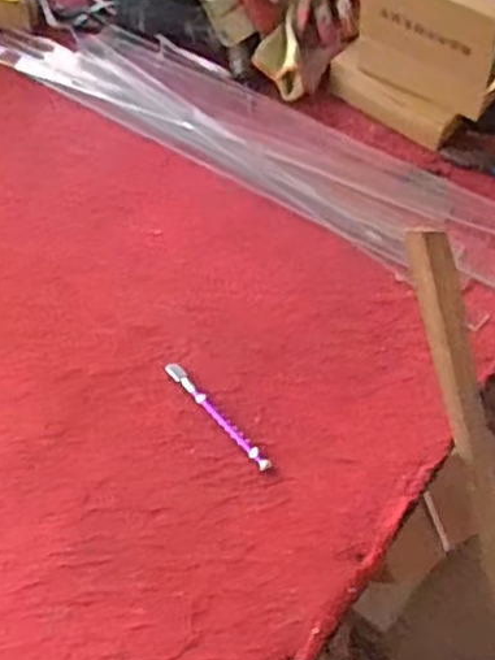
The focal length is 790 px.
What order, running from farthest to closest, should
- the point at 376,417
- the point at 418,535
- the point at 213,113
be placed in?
the point at 418,535, the point at 213,113, the point at 376,417

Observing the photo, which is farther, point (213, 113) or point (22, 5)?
point (22, 5)

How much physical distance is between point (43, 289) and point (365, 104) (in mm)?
520

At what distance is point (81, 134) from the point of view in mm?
1087

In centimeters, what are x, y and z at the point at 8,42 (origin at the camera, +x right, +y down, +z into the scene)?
(-34.5, -41.0, 122.7)

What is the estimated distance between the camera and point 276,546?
0.76 metres

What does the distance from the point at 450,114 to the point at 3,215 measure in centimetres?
58.4

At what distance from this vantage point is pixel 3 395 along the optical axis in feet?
2.83

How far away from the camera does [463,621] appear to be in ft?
4.64

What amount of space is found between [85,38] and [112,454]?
27.01 inches

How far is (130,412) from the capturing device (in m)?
0.85

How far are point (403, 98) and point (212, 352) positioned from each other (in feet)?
1.51

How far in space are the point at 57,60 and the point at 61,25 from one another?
6.0cm

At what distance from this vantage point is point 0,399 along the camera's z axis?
2.822ft

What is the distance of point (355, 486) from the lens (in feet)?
2.61

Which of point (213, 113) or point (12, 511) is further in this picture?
point (213, 113)

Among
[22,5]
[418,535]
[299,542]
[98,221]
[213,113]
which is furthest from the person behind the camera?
[418,535]

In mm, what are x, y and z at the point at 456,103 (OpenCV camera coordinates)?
(271, -288, 1064)

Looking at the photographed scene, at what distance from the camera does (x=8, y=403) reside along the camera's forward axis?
857 millimetres

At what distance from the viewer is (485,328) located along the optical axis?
0.93 metres

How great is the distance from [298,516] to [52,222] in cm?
48.6

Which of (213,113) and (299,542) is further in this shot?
(213,113)

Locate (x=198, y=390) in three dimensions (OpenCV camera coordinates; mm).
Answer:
(-54, 67, 862)
